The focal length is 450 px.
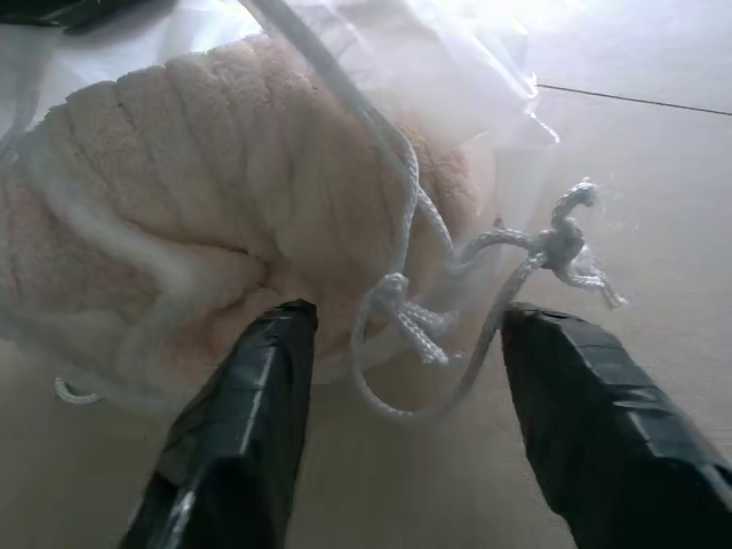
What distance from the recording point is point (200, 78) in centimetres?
11.0

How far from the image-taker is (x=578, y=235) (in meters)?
0.088

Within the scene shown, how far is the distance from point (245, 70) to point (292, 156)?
25mm

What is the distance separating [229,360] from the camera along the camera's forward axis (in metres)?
0.071

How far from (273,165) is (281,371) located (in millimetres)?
60

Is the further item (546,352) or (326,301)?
(326,301)

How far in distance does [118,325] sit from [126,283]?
0.011 metres

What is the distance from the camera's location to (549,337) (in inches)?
3.03

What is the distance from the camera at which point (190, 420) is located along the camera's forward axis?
0.062m

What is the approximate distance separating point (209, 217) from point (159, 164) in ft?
0.058

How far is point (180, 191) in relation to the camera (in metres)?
0.112

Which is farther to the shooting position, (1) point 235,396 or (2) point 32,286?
(2) point 32,286

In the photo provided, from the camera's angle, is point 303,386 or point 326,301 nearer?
point 303,386

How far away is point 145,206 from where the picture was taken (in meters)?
0.111

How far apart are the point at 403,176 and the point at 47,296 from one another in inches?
3.63

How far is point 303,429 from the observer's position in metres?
0.081

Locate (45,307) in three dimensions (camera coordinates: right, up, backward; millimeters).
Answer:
(-79, -8, -111)

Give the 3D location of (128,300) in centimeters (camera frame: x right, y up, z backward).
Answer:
(-5.7, -0.6, -11.1)

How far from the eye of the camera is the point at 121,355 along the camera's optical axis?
0.370 feet

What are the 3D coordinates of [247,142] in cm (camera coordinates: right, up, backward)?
(-2.8, 3.2, -11.1)

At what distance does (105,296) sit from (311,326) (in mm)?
58
